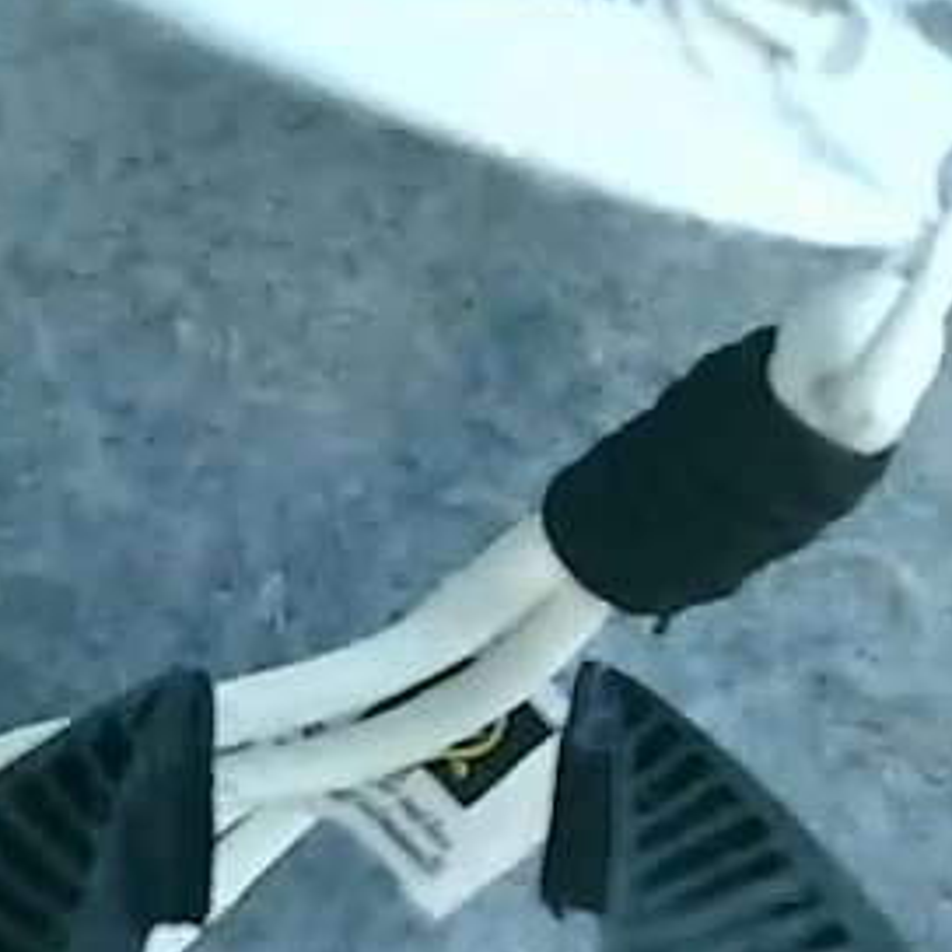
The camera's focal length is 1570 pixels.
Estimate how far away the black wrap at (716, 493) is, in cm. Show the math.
True size ~ 1.6 cm
Edges: (649, 409), (771, 562)
Apparent size = sqrt((771 - 649)**2 + (562 - 409)**2) = 196 px
Distance from the camera = focal length * true size / apparent size = 1570 * 1.6 / 196 = 12.8 cm
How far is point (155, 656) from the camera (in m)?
0.19
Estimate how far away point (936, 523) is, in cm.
21.4
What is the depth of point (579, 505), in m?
0.14
